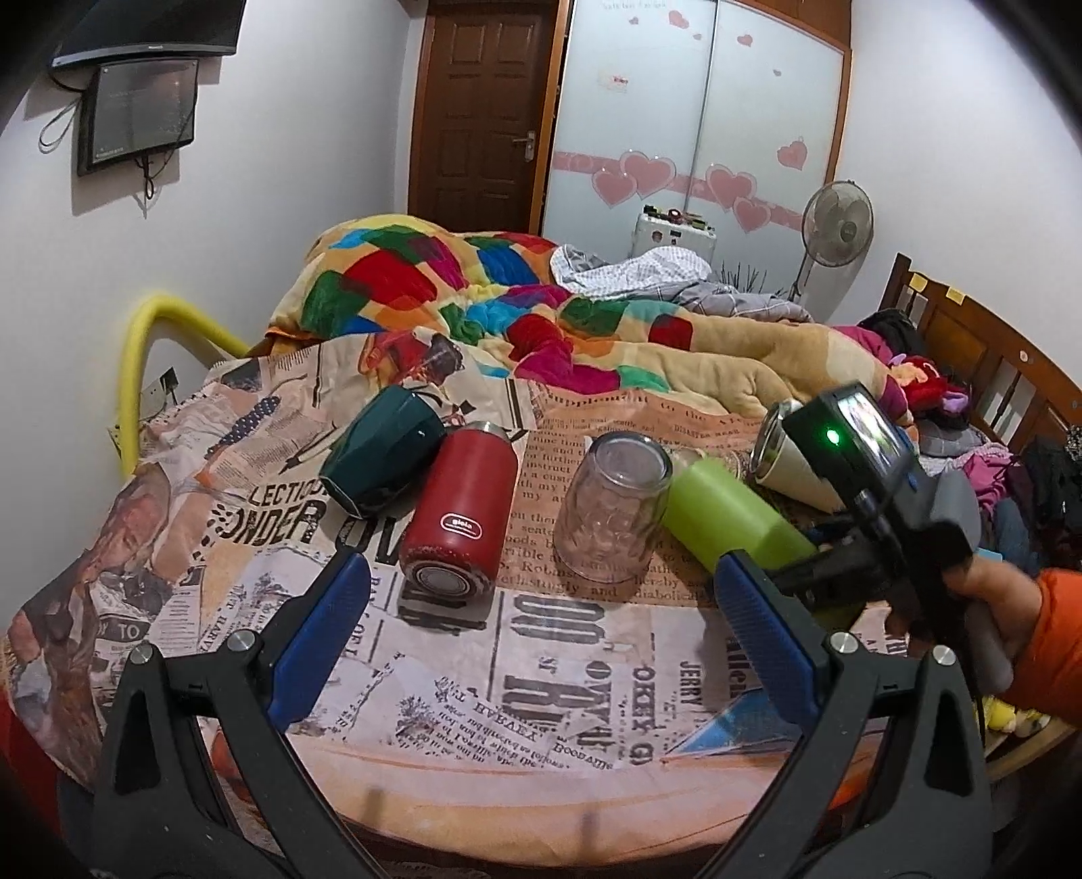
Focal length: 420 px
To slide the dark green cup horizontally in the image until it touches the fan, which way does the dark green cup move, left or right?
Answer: Right.
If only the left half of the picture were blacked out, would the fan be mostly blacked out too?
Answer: No.
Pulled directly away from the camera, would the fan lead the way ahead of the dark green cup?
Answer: Yes.
